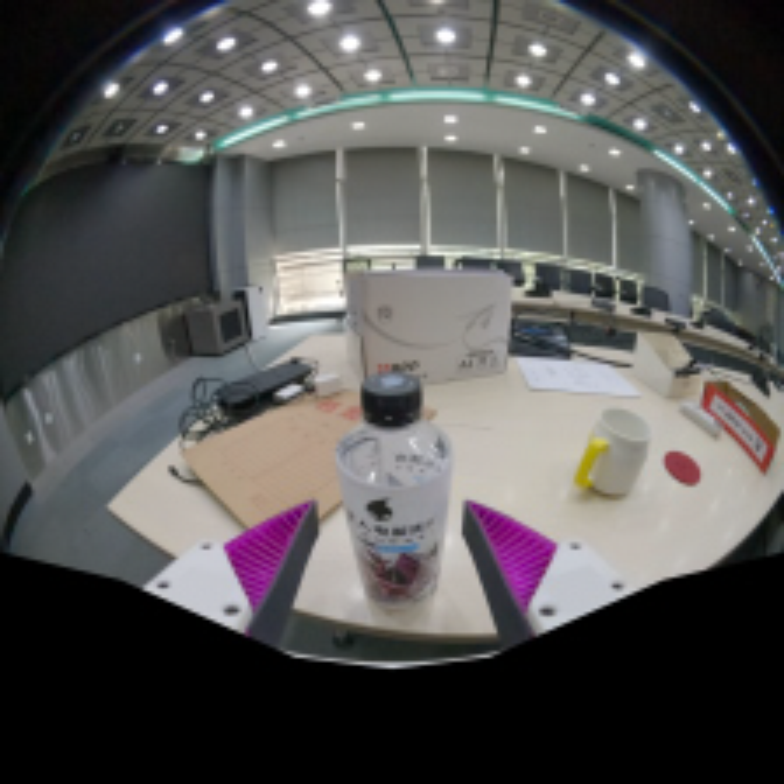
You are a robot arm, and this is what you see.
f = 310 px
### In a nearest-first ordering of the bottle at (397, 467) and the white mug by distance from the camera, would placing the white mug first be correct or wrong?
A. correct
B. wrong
B

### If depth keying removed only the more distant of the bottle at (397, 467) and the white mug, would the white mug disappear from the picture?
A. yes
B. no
A

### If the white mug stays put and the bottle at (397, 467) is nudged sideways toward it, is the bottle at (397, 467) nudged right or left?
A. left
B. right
B

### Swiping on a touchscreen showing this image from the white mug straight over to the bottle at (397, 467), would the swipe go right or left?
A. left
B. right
A

